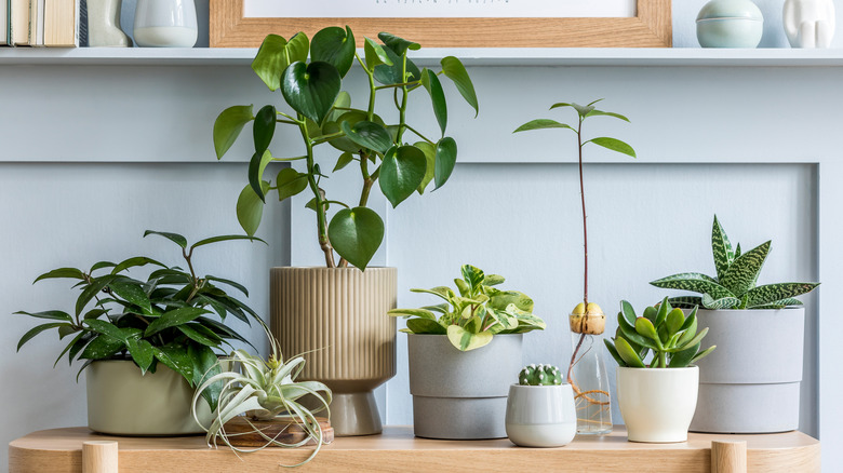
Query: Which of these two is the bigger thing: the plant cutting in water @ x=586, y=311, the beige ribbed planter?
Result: the plant cutting in water
